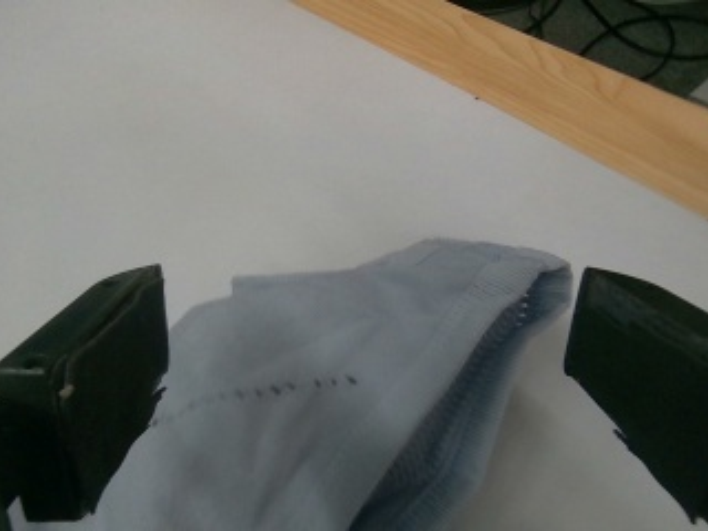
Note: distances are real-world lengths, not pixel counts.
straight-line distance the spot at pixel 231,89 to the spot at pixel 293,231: 13 centimetres
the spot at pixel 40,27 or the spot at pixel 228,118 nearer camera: the spot at pixel 228,118
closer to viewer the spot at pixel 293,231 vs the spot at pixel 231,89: the spot at pixel 293,231
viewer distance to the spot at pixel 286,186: 26 centimetres
